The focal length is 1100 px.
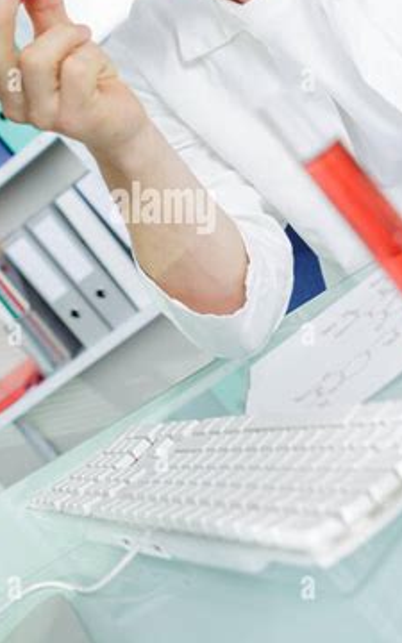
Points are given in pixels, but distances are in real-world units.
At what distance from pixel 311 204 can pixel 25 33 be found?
1.14m

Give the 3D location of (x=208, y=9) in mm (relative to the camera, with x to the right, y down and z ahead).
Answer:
(9, -390, 1359)

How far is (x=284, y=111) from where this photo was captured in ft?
4.45

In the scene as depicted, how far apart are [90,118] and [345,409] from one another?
0.34m

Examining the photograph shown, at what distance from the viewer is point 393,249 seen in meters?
0.52

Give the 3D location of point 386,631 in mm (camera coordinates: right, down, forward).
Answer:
(95, 158, 579)

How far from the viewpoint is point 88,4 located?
229 cm

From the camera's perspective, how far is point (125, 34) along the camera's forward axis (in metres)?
1.42

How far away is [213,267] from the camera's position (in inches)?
44.5

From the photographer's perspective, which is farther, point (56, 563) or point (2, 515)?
point (2, 515)

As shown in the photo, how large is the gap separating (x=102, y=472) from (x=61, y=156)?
5.74ft

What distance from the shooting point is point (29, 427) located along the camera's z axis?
2623 mm

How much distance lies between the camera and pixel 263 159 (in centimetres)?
136

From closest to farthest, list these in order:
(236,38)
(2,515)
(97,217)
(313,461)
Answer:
(313,461), (2,515), (236,38), (97,217)

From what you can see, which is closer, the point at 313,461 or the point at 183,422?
the point at 313,461

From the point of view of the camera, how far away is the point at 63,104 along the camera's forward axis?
865 mm

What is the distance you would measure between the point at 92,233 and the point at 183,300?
120cm

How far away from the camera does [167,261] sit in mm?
1127

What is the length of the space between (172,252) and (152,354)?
155 centimetres

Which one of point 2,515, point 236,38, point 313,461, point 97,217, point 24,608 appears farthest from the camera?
point 97,217

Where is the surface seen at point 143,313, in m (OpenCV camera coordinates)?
(-0.12, -0.02, 2.36)

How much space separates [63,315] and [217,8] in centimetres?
115

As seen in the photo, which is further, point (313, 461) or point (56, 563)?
point (56, 563)
